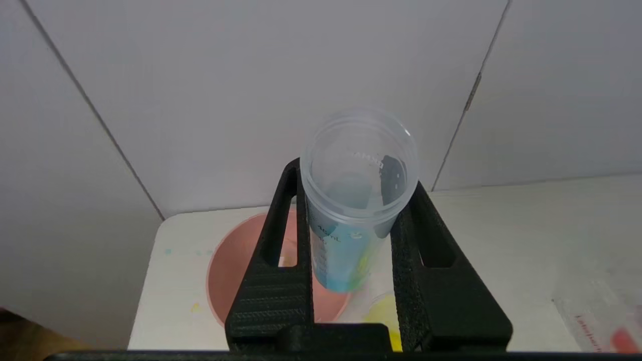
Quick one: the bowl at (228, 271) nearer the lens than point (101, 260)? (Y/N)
Y.
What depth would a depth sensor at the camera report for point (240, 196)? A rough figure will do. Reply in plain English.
Point (240, 196) appears at a camera distance of 452 millimetres.
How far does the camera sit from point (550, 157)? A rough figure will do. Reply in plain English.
From the viewpoint of this photo, point (550, 157) is 459 millimetres away.
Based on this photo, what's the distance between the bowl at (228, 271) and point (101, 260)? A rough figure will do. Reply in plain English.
The direct distance between the bowl at (228, 271) and point (101, 260) works out to 331 millimetres.
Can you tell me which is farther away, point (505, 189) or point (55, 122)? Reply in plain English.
Measured from the camera, the farther of point (505, 189) and point (55, 122) is point (505, 189).
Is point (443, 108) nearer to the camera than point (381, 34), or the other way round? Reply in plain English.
Weighing point (381, 34) against point (443, 108) for camera distance, the nearer is point (381, 34).
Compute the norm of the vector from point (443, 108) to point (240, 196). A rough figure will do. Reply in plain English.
Going straight from point (443, 108) to point (240, 196) covers 284 millimetres.
